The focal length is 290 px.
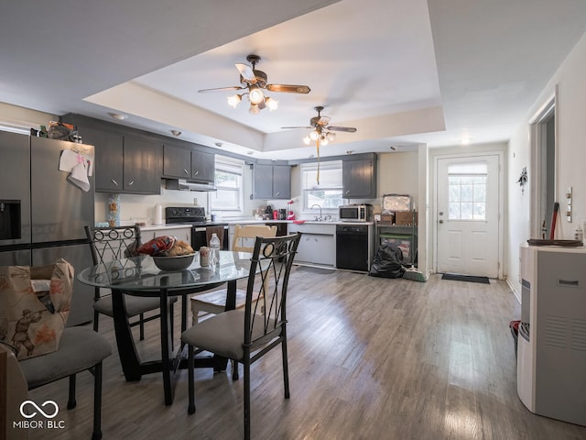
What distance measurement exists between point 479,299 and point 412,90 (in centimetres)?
272

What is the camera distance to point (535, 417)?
5.34ft

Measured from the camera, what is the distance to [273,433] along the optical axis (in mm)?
1500

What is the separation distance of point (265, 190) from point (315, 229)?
4.63 ft

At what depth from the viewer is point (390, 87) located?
3.41 m

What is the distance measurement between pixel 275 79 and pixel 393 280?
342cm

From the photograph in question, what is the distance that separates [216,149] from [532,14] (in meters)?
4.46

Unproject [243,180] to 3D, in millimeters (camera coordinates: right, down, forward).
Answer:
(-1059, -846, 6219)

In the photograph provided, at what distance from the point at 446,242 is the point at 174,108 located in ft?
15.8

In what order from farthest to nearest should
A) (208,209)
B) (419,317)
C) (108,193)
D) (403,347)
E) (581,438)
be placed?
(208,209), (108,193), (419,317), (403,347), (581,438)

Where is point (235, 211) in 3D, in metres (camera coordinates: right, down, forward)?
(-1.19, -0.18, 6.08)

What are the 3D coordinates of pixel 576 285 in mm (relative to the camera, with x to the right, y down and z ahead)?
(1524, 352, 1575)

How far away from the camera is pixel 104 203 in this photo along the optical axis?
12.7ft

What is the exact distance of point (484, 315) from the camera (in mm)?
3143

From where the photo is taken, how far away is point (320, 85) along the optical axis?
339 cm

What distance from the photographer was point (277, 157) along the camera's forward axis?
599cm

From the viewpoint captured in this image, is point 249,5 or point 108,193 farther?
point 108,193

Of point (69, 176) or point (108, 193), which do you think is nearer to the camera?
point (69, 176)

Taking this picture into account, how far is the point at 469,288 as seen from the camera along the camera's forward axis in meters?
4.21

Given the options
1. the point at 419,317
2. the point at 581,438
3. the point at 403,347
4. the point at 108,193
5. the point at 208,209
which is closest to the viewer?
the point at 581,438

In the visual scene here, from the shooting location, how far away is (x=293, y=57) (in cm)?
277

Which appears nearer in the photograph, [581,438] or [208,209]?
[581,438]

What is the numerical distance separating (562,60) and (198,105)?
3.86 m
